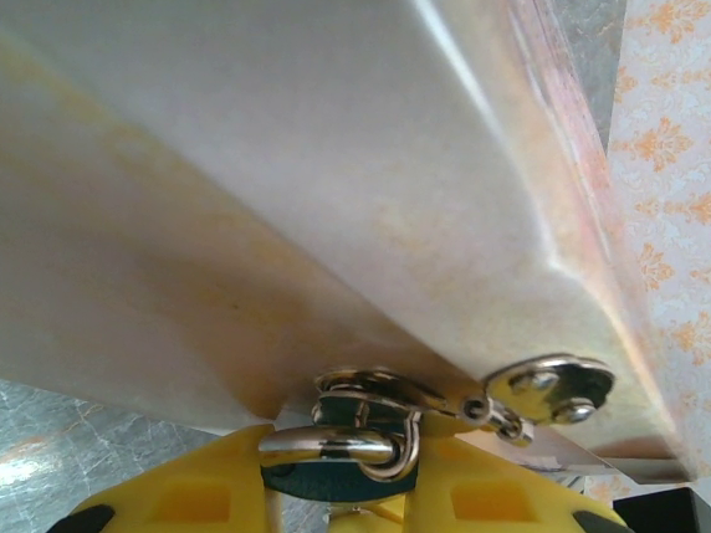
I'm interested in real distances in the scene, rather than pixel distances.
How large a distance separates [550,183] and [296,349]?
1.71 inches

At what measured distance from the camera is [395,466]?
7.2 centimetres

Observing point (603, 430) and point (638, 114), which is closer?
point (603, 430)

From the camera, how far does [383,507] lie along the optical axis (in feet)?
0.350

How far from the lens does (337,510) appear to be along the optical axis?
0.367 feet

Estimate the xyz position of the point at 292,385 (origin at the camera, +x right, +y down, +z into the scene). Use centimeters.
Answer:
(-1.1, 2.1, 8.5)

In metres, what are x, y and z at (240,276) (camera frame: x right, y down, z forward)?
(-0.014, 0.001, 0.061)

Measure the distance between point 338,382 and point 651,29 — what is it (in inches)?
26.43

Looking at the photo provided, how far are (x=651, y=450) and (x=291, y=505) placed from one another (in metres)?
0.182

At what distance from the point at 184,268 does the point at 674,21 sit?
68.3cm

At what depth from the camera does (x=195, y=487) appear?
2.74 inches

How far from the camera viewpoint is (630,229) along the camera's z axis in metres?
0.590

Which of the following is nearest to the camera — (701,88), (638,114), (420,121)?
(420,121)

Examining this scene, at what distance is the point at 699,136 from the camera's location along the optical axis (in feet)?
1.793

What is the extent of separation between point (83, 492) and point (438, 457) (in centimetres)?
13.8

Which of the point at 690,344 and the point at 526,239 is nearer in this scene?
the point at 526,239

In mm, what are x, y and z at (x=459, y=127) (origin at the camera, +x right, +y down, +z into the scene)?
(9, -12, 41)

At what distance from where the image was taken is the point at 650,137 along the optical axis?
576mm

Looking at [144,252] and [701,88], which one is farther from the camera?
[701,88]

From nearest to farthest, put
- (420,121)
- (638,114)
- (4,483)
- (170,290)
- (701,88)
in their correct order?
1. (420,121)
2. (170,290)
3. (4,483)
4. (701,88)
5. (638,114)

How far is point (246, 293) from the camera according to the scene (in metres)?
0.064

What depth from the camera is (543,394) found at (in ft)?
0.205

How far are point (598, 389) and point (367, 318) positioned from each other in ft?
0.099
